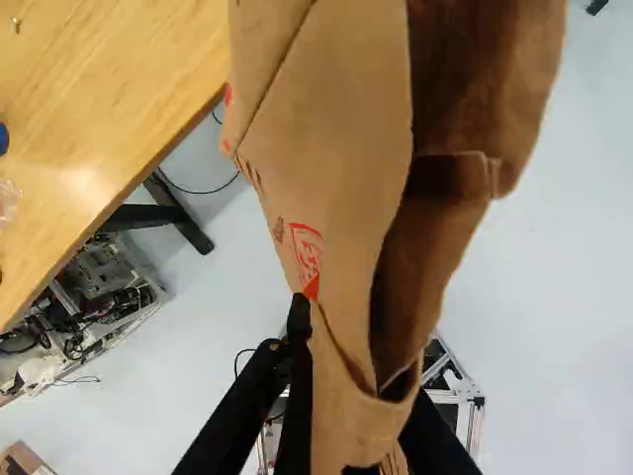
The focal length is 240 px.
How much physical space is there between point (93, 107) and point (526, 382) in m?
1.708

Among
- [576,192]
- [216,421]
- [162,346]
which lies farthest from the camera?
[162,346]

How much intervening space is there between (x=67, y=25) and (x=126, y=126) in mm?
186

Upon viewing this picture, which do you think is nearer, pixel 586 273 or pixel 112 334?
pixel 586 273

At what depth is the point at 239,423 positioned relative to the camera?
0.091 m

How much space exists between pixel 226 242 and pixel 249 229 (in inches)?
5.42

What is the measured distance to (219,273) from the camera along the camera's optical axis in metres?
1.150

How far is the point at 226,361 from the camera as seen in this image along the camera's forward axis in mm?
1223

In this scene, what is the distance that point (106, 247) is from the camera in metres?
1.045

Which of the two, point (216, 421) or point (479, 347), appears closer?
point (216, 421)

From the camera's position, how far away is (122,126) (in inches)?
14.06

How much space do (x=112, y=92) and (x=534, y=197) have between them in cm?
131.9

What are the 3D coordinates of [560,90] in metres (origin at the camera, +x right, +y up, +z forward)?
(0.912, 0.608, 0.878)

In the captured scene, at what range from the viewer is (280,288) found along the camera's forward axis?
1.125 m

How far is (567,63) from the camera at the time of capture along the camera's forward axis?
2.826 feet

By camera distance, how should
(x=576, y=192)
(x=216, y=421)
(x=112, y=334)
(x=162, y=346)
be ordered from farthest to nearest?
1. (x=162, y=346)
2. (x=112, y=334)
3. (x=576, y=192)
4. (x=216, y=421)

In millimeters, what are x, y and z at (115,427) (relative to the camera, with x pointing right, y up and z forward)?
(-1260, -1079, 1378)

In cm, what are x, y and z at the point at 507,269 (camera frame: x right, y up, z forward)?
(78.2, -9.5, 100.4)

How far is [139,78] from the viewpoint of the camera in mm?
342

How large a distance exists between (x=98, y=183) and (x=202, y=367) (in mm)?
1173

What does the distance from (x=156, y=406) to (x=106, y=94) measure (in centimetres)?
161.1

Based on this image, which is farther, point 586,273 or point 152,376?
point 152,376

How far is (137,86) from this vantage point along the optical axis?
0.345 m
